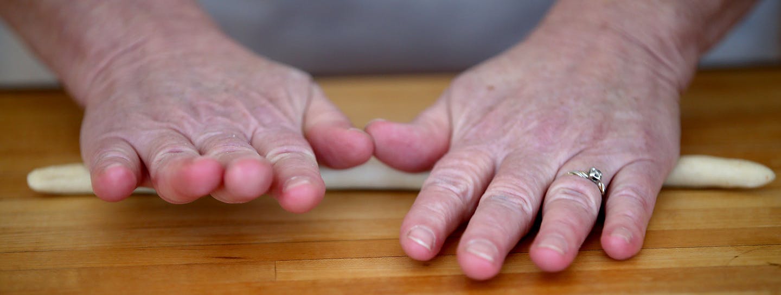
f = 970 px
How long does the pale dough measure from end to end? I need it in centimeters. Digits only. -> 32.0
